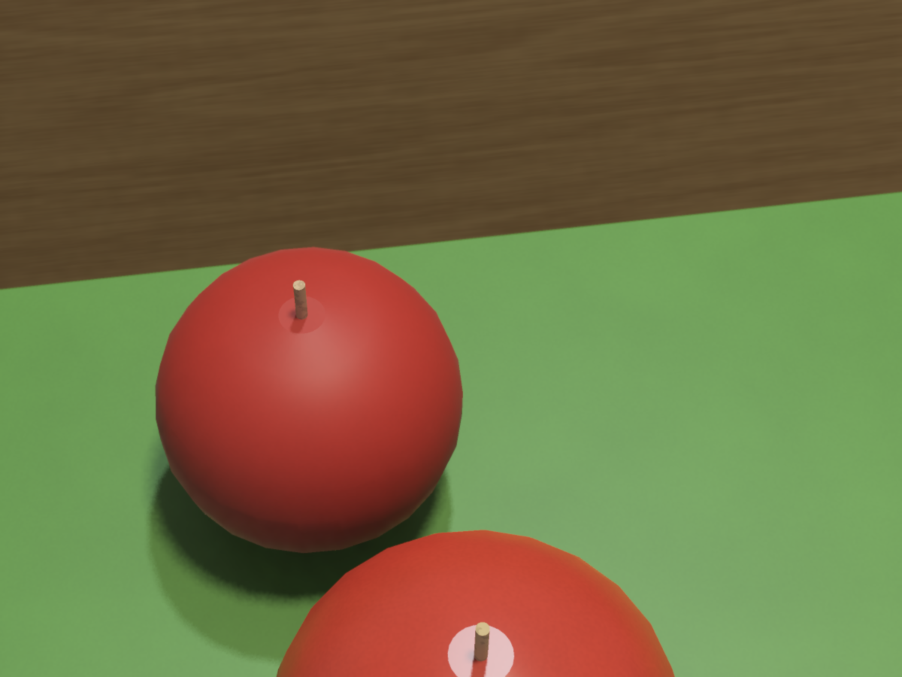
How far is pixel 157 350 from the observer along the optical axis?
0.423 metres

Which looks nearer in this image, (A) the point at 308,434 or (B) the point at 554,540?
(A) the point at 308,434

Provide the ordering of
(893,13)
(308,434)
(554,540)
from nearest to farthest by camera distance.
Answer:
(308,434) < (554,540) < (893,13)

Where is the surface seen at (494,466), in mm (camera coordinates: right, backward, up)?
(11, -403, -31)

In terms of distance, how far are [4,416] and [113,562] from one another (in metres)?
0.052

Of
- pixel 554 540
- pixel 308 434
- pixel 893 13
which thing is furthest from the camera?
pixel 893 13

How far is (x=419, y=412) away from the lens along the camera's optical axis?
35.2 cm

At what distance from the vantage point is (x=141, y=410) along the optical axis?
412mm

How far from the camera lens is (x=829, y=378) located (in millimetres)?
420

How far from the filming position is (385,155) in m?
0.725

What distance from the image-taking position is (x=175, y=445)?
0.357 m

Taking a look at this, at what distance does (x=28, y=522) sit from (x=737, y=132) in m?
0.445

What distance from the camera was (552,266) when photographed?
1.446ft

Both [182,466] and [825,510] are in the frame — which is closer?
[182,466]

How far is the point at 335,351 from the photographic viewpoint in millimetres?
346

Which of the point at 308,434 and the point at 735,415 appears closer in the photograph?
the point at 308,434

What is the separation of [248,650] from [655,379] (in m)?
0.123

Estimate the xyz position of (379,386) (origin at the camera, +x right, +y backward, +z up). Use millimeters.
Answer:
(-15, -347, -10)

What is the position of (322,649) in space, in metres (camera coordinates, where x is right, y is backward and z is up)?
(-0.024, -0.304, -0.057)

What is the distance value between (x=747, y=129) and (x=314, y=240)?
204 mm

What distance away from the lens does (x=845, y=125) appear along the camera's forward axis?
75.6 centimetres

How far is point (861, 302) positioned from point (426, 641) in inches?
7.50

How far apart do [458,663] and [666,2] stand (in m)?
0.441
